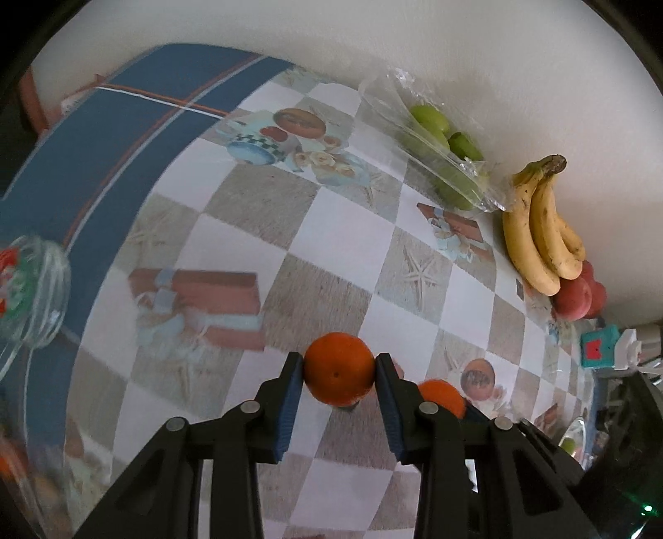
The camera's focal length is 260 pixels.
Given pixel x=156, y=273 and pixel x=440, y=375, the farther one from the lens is pixel x=440, y=375.
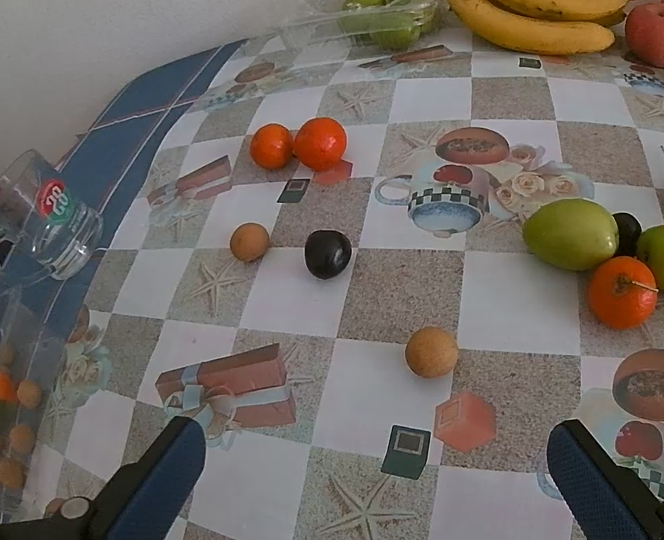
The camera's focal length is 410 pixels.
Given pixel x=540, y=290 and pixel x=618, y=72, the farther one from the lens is pixel x=618, y=72.
